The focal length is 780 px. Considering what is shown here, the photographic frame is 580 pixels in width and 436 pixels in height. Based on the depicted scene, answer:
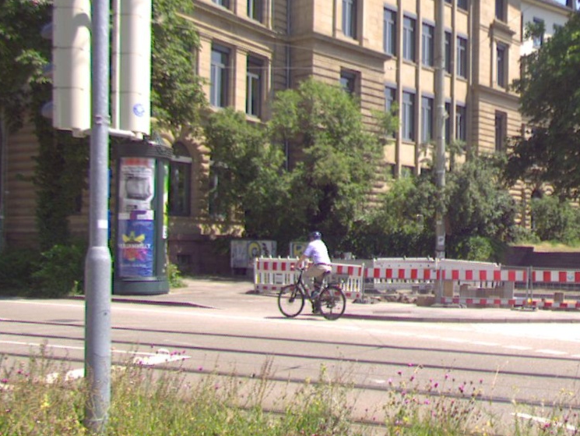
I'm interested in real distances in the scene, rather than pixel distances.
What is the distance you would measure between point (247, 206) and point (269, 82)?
8688 millimetres

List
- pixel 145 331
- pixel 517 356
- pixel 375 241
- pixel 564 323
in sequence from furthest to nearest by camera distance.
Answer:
pixel 375 241 → pixel 564 323 → pixel 145 331 → pixel 517 356

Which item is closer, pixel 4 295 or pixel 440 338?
pixel 440 338

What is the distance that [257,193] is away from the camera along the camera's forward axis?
33041 millimetres

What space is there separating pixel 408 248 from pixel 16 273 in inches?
502

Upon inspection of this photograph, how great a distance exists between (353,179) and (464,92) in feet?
69.6

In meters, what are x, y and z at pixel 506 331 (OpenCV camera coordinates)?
(4.10, 2.13, 14.37)

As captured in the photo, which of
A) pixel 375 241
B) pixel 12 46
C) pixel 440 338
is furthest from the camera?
pixel 375 241

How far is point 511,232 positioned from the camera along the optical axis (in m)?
46.6

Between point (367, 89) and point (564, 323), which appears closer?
point (564, 323)

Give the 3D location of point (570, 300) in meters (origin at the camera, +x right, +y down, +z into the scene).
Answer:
(8.27, 2.40, 22.01)

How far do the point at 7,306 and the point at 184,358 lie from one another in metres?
12.2

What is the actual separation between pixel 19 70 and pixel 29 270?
6141mm

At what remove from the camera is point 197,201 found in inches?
1359

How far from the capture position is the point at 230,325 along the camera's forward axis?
15.9 meters

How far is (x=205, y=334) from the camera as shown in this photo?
44.6 ft

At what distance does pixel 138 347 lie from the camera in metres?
12.1

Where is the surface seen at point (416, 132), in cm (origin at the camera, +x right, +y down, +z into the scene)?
(734, -479, 4470)

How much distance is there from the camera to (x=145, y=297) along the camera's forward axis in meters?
24.2

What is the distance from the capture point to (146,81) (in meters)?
5.77

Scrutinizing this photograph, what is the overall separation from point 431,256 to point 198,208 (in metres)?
11.3

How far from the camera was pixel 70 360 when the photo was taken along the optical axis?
10836 millimetres

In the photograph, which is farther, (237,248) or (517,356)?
(237,248)
